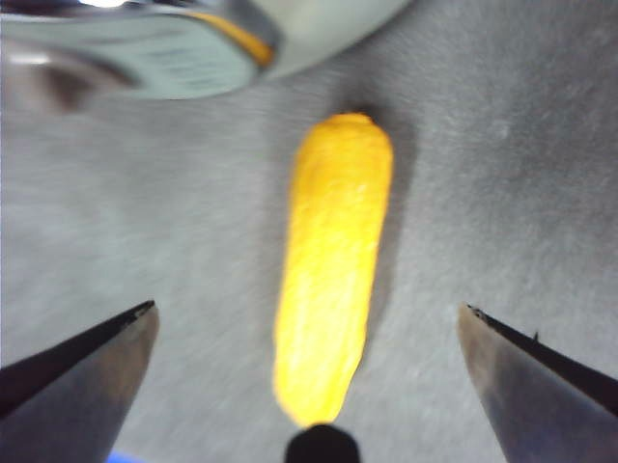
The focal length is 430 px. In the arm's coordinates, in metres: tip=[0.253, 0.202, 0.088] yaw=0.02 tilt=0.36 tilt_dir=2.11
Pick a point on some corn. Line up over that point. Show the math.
Corn: pixel (332, 270)
Spot straight below the gripper: (335, 288)
Offset right in the picture ≈ -0.001 m
Offset up in the picture ≈ 0.008 m
Picture right, in the arm's axes = (cos(yaw), sin(yaw)) = (cos(0.02), sin(0.02)) = (1.000, 0.020)
Picture up, in the arm's axes = (-sin(yaw), cos(yaw)) = (-0.020, 1.000)
Move = offset right × picture right + offset up × picture up = -0.001 × (1.000, 0.020) + 0.008 × (-0.020, 1.000) = (-0.001, 0.008) m
New position = tip + move = (0.253, 0.202) + (-0.001, 0.008) = (0.252, 0.210) m
Length of the move = √((-0.001)² + 0.008²) = 0.008 m
Lined up to begin with (within 0.02 m)? 0.008 < 0.02, so yes
